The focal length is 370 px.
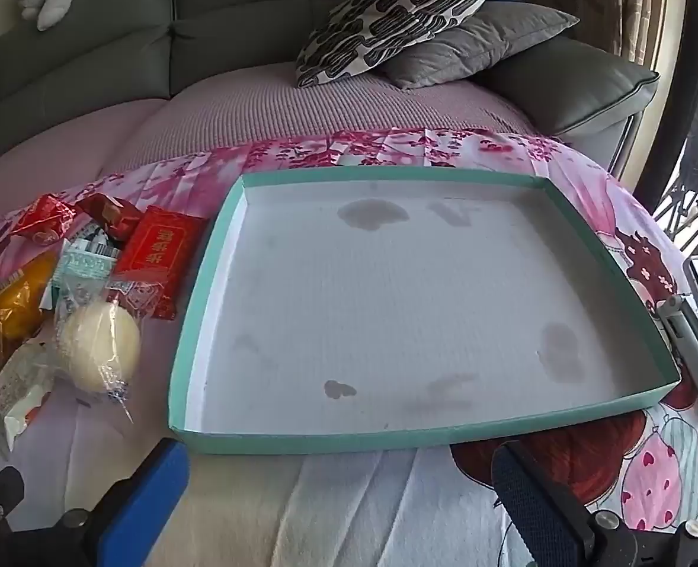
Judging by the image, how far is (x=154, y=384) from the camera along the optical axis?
7.45 inches

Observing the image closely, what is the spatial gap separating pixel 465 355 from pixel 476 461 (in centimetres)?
6.4

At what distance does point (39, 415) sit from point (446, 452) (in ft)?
0.85

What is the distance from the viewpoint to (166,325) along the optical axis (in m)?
0.22

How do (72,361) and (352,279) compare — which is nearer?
(72,361)

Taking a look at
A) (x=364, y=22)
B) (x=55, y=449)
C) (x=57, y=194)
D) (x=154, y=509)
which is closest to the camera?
(x=154, y=509)

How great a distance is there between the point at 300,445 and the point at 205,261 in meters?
0.13

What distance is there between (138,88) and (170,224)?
864 mm

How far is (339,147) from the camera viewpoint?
40.1 cm

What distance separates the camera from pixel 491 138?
426 millimetres

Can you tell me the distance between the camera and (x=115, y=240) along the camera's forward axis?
26.7cm

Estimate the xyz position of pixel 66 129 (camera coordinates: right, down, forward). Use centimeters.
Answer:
(-72.7, -44.3, 68.4)

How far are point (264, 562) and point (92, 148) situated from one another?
753 mm

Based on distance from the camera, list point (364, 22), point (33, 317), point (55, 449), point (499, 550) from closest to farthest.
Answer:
point (499, 550) → point (55, 449) → point (33, 317) → point (364, 22)

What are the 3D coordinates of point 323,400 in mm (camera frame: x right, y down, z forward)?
(-13, 60, 182)

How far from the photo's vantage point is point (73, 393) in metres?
0.18

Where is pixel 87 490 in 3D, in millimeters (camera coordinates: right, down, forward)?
(-145, 108, 137)

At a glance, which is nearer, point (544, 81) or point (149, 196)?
point (149, 196)

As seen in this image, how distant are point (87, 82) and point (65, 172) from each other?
528mm

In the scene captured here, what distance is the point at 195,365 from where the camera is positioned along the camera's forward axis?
7.28 inches

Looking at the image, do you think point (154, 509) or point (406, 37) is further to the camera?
point (406, 37)

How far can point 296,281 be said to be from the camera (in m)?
0.24

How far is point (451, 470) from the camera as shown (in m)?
0.15
